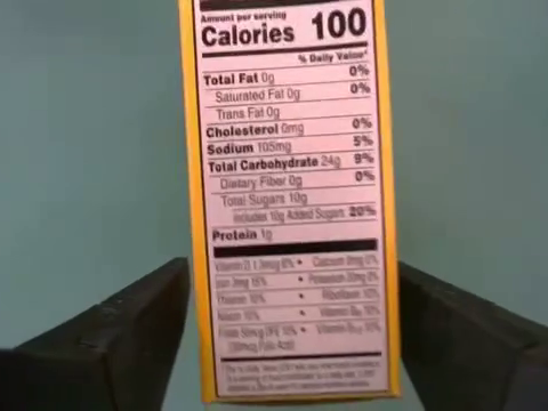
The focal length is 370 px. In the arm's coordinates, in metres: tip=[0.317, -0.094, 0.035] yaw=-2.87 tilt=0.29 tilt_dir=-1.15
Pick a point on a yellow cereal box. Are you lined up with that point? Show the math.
Yellow cereal box: at (289, 195)
Spot straight below the gripper: (285, 273)
Error right in the image ≈ 0.000 m
Error up in the image ≈ 0.023 m
Image right, in the arm's axes = (cos(yaw), sin(yaw)) = (cos(-2.87), sin(-2.87)) = (-0.963, -0.268)
Image up, in the arm's axes = (-sin(yaw), cos(yaw)) = (0.268, -0.963)
Move = error right × image right + error up × image up = 0.000 × (-0.963, -0.268) + 0.023 × (0.268, -0.963) = (0.006, -0.022) m
Target = tip + move = (0.317, -0.094) + (0.006, -0.022) = (0.323, -0.116) m
Distance to move = √(0.006² + (-0.022)²) = 0.023 m
Lined up (within 0.02 m)? 0.023 ≥ 0.02, so no
